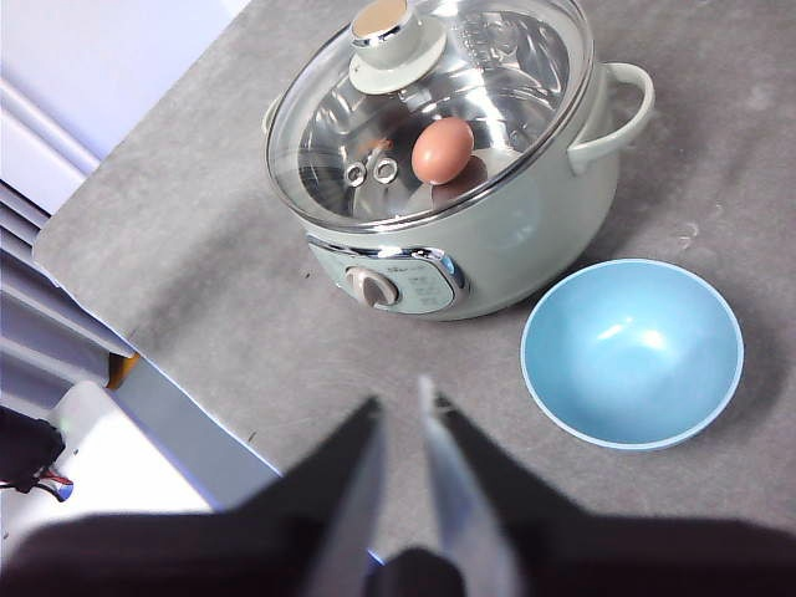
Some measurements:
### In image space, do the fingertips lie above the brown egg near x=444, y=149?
No.

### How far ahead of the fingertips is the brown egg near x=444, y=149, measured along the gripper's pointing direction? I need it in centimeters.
32.1 centimeters ahead.

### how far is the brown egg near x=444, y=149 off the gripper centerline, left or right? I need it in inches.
Just about 1.1 inches right.

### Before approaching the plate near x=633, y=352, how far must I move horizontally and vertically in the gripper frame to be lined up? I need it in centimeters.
Move the gripper 14.7 centimeters right and 9.4 centimeters down.

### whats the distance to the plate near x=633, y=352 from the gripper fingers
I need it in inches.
Estimated at 10.8 inches.

